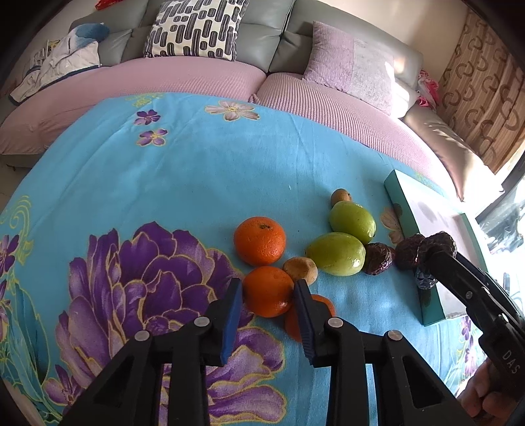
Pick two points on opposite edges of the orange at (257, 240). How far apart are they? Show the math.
Physical size: about 3.8 cm
Edge pixels: (234, 244), (285, 237)
Size in the image = sqrt((285 - 234)^2 + (244 - 237)^2) = 51 px
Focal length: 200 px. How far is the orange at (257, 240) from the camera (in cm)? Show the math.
Distance = focal length * physical size / size in the image = 200 * 3.8 / 51 = 14.9 cm
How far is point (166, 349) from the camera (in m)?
0.064
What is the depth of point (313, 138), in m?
0.289
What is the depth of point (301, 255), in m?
0.170
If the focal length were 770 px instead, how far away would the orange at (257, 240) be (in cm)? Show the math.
Distance = focal length * physical size / size in the image = 770 * 3.8 / 51 = 57.4 cm
